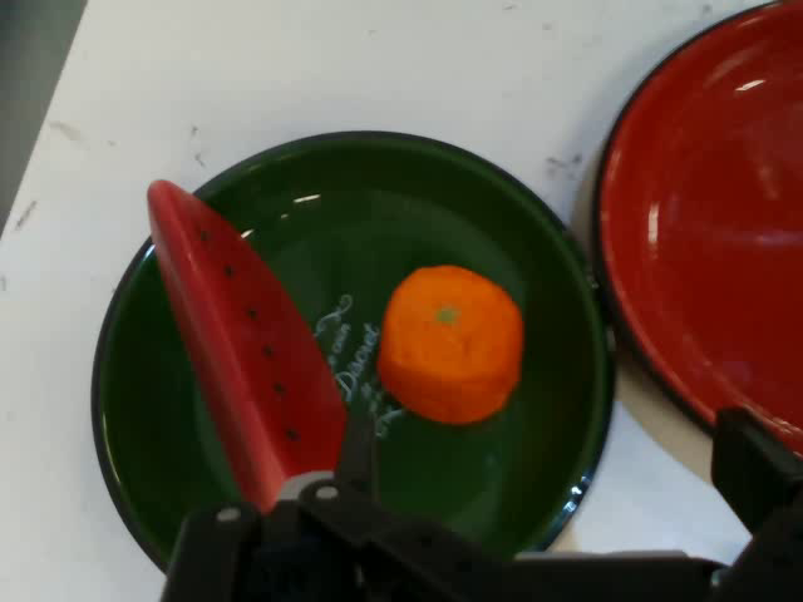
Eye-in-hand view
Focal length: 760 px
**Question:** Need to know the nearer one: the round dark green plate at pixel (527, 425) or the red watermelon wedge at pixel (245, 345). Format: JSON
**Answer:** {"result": "red watermelon wedge"}

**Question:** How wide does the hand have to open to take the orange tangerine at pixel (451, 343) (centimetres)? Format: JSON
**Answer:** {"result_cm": 5.6}

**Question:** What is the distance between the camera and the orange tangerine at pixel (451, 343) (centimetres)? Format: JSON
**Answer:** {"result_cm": 29.2}

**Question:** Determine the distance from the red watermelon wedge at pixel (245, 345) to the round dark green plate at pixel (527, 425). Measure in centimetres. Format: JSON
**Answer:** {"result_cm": 12.7}

